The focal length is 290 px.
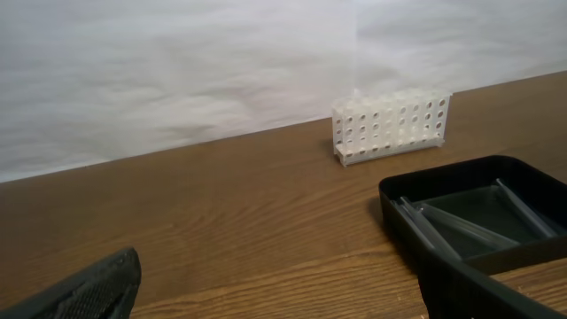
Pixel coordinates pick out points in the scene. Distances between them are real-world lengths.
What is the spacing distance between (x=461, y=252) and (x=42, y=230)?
1.855 ft

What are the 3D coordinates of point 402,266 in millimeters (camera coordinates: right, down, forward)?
(129, 109, 294)

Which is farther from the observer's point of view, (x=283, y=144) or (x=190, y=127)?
(x=190, y=127)

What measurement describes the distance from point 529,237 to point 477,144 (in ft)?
0.72

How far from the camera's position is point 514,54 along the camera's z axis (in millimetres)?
674

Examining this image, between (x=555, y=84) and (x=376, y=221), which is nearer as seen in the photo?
(x=376, y=221)

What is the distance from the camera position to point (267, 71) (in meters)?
0.59

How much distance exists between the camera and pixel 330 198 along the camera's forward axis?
40.7cm

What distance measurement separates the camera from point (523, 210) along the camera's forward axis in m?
0.33

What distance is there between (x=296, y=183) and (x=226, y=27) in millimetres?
324

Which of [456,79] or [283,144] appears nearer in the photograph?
[283,144]

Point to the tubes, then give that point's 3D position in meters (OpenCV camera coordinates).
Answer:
(461,224), at (0.212, 0.074, 0.328)

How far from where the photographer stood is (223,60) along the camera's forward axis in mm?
564

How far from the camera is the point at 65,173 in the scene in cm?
59.6

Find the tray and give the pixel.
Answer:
(400,213)

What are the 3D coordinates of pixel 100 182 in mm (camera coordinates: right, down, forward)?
(-334, 43, 540)

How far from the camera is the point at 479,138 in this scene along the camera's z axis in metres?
0.50

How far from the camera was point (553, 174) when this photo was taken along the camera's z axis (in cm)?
38.7

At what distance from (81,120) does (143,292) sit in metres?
0.42
